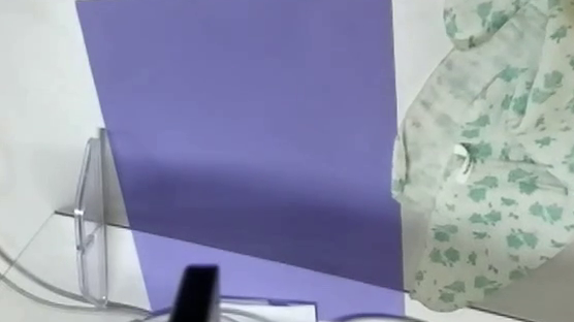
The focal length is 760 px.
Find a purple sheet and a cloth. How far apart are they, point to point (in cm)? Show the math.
Purple sheet: pixel (242, 72), depth ≈ 62.9 cm
Cloth: pixel (521, 124), depth ≈ 56.5 cm
Gap in the image plane ≈ 21.8 cm
Depth gap = 62.9 − 56.5 = 6.4 cm
Total distance = √(gap in the image plane² + depth gap²) = √(21.8² + 6.4²) = 22.7 cm
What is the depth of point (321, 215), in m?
0.69
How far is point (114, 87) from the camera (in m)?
0.66
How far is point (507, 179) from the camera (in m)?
0.62
